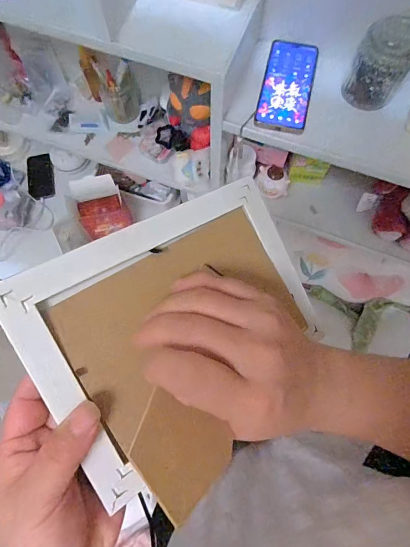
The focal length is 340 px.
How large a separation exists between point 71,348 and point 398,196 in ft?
2.390

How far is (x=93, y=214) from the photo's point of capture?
3.383 feet

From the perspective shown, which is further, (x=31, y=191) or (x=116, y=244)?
(x=31, y=191)

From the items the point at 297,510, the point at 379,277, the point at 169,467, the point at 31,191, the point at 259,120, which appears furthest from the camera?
the point at 31,191

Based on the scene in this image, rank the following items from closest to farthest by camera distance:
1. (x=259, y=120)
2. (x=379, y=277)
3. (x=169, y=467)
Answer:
(x=169, y=467), (x=259, y=120), (x=379, y=277)

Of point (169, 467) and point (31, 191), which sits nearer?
point (169, 467)

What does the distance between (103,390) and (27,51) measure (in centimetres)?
95.2

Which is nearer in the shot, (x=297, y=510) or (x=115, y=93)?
(x=297, y=510)

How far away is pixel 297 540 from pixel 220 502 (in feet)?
0.340

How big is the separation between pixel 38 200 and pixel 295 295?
3.832ft

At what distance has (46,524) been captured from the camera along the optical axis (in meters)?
0.163

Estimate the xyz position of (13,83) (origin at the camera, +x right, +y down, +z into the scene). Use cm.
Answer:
(-50.0, -49.4, 88.9)

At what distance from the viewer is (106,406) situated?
18.9cm

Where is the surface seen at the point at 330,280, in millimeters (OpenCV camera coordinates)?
(420, 25, 1143)

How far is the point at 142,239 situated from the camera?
8.69 inches

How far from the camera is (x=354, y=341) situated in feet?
3.870

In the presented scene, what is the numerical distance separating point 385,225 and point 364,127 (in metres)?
0.261

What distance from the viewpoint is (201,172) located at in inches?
29.89

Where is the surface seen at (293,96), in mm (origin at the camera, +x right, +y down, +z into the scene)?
(140, -281, 542)

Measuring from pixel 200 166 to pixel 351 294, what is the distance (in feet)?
2.331

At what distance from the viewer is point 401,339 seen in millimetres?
1122

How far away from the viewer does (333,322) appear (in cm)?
119.8

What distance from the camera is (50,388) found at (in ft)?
0.587
